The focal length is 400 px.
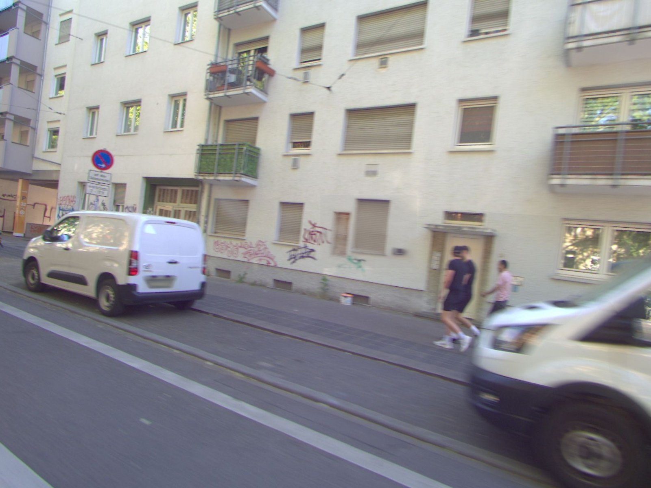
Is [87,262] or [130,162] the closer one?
[87,262]

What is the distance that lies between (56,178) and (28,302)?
1594 centimetres

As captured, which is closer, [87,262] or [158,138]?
[87,262]

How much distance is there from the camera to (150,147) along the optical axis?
16300 millimetres

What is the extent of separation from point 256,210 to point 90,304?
21.1 feet

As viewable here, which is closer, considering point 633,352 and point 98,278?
point 633,352

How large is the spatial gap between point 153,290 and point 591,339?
253 inches

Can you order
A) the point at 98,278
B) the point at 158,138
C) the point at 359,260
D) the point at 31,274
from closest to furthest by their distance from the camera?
the point at 98,278 < the point at 31,274 < the point at 359,260 < the point at 158,138

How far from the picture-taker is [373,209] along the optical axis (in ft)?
37.4

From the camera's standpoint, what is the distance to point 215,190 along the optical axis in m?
14.5

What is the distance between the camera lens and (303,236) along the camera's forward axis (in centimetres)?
1236

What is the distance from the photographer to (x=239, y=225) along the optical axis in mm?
13923

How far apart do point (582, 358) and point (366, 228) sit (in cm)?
848

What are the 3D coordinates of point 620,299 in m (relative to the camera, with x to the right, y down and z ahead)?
(2.24, 0.41, 3.06)

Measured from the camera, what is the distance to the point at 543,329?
336 centimetres

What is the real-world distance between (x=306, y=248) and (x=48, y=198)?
2402 centimetres

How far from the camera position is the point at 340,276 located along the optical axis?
37.9 feet

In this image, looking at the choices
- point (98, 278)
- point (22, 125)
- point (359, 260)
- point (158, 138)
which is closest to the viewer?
point (98, 278)

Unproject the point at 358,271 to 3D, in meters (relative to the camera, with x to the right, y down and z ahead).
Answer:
(0.92, 0.74, 11.30)

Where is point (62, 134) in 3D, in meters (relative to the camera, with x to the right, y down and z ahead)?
(-13.44, -5.38, 20.49)

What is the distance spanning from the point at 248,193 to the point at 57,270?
683 centimetres

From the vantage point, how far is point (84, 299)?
8.14 metres

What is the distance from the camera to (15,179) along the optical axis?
23.1 metres
